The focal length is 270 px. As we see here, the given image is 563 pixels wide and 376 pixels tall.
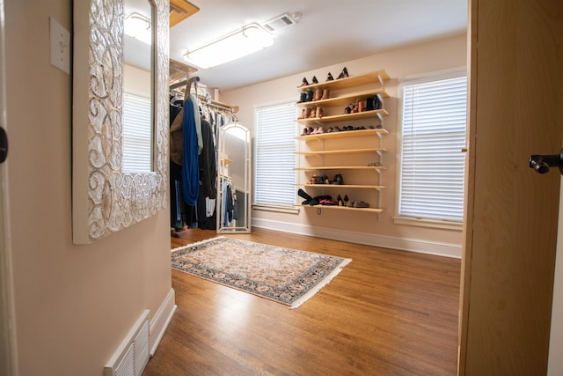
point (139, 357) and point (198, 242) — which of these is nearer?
point (139, 357)

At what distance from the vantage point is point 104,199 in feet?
2.68

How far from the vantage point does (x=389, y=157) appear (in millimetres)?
3385

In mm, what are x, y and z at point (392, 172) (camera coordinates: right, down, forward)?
(1402, -200, 3371)

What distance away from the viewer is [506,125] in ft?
2.89

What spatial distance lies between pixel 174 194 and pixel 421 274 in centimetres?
230

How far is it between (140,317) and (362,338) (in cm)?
114

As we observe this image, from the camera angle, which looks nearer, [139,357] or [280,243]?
[139,357]

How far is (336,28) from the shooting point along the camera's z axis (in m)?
2.79

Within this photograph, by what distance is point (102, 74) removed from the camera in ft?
2.61

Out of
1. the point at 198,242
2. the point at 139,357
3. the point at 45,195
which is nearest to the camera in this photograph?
the point at 45,195

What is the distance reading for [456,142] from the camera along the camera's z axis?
297cm

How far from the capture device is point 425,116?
10.3 feet

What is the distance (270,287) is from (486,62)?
1.88m

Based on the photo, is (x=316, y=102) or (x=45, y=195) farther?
(x=316, y=102)

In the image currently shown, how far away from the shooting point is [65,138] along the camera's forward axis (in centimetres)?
72

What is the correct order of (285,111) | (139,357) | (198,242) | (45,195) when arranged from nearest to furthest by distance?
(45,195) < (139,357) < (198,242) < (285,111)

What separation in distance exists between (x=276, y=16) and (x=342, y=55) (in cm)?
118

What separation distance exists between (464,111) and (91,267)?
11.5 feet

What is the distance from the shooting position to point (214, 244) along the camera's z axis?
132 inches

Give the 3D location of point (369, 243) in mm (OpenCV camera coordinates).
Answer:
(1155, 731, 3529)

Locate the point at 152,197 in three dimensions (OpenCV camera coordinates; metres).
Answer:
(-0.60, 0.05, 1.25)

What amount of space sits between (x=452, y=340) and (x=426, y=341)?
0.14 m
